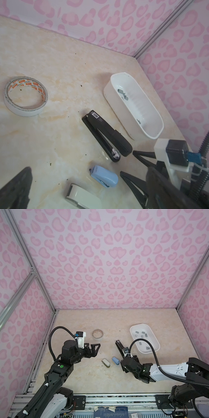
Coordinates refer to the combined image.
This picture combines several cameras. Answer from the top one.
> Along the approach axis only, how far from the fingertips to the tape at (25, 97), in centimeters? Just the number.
21.1
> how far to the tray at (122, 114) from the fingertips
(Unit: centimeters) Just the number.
33.8
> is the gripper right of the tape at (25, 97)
Yes.
